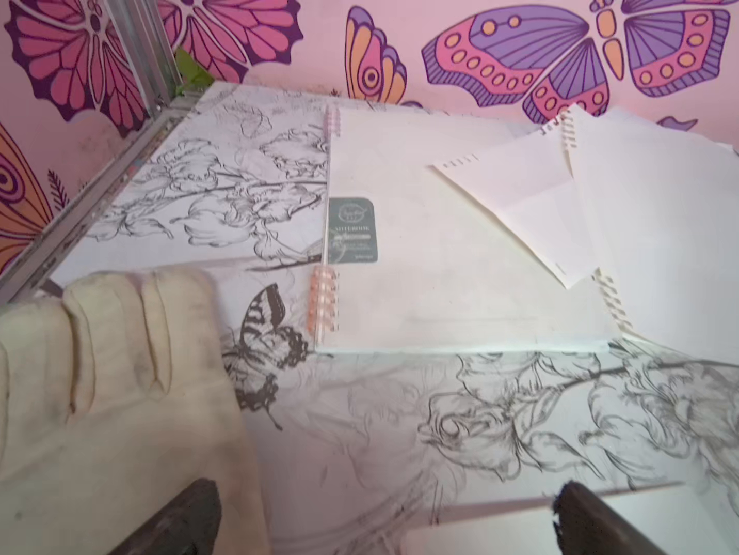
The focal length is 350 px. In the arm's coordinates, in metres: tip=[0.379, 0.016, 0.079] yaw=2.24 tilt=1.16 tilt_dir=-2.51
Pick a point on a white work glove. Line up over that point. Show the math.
White work glove: at (49, 459)
Where the gripper would land: (376, 540)
Gap right in the picture ~ -0.131 m
Gap up in the picture ~ 0.022 m
Picture right, in the arm's axes = (cos(yaw), sin(yaw)) = (cos(2.24), sin(2.24)) = (-0.620, 0.784)
Picture up, in the arm's axes = (-sin(yaw), cos(yaw)) = (-0.784, -0.620)
Move = gap right * picture right + gap up * picture up = -0.131 * (-0.620, 0.784) + 0.022 * (-0.784, -0.620) = (0.064, -0.116) m
Goal = tip + move = (0.379, 0.016) + (0.064, -0.116) = (0.443, -0.100) m
Length of the move = sqrt(0.064**2 + (-0.116)**2) = 0.132 m
Already lined up (within 0.02 m)? 0.132 >= 0.02, so no
